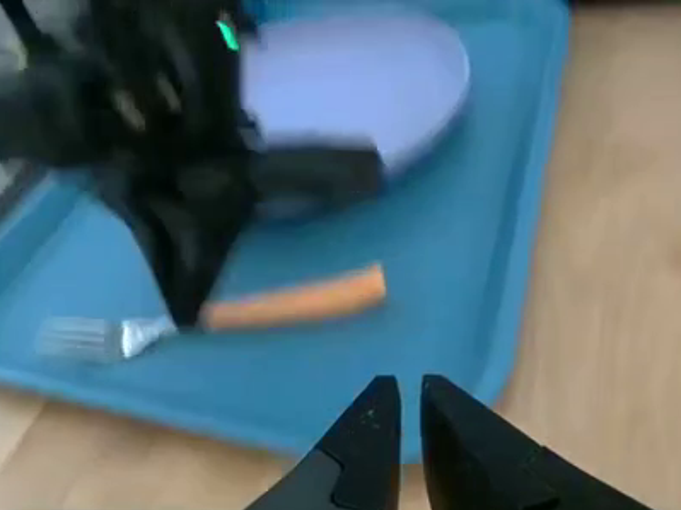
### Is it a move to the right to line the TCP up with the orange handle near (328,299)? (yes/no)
No

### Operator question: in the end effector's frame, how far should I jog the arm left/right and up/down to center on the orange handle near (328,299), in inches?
Left 1.0 inches, then down 1.7 inches

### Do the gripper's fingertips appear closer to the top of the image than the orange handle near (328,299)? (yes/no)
No

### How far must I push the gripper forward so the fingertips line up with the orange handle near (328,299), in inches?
7.7 inches

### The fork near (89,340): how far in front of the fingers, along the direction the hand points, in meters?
0.212 meters

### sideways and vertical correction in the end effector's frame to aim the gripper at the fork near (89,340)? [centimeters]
Left 17.2 centimeters, then down 7.5 centimeters

